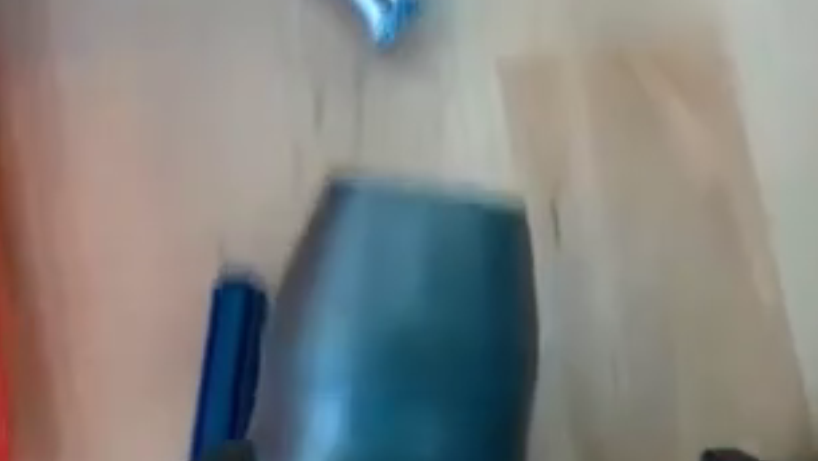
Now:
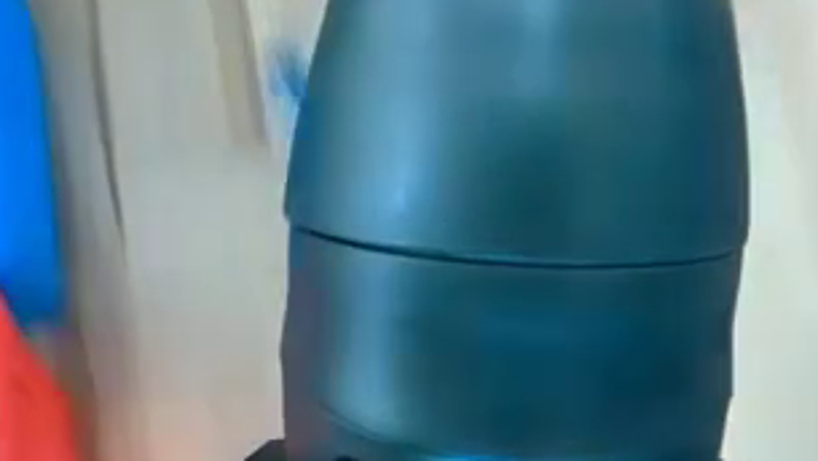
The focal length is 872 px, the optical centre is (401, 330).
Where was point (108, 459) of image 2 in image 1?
[10, 119]
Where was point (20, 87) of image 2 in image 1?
out of view
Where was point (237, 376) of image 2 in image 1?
[170, 19]
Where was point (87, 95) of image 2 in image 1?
out of view
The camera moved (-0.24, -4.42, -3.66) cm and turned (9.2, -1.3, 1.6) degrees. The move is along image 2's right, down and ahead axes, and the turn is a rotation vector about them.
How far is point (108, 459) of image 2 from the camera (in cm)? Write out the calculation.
Same point in image 1: (10, 119)
Lens distortion: small
Without the rotation = (10, 119) rotated by (-9.2, 1.3, -1.6) degrees = (39, 274)
Parallax in y = 274 − 459 = -185 px
Pixels from centre = 274 − 330 = -56 px
Depth = (focal length × move down − pixels from centre × move ahead) ÷ parallax = (872 × (-4.42) − (-56) × (-3.66)) ÷ (-185) = (-3854.24 − 204.96) ÷ (-185) = -4059.2 ÷ (-185) = 21.9 cm
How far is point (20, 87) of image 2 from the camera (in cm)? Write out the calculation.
Same point in image 1: out of view, so can't triangulate
Depth ≈ 21.5 cm
